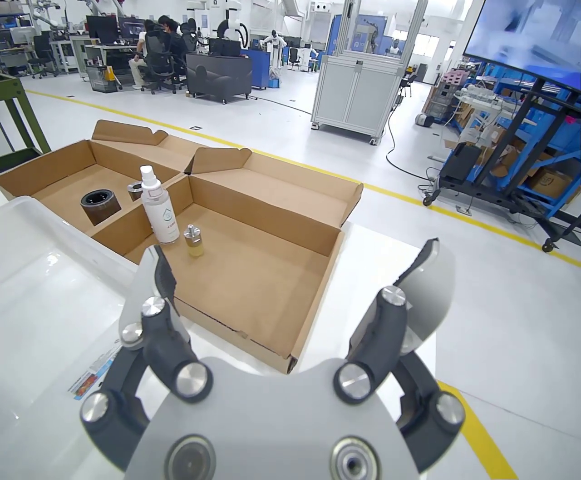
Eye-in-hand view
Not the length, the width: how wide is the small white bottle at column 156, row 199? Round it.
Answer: 4 centimetres
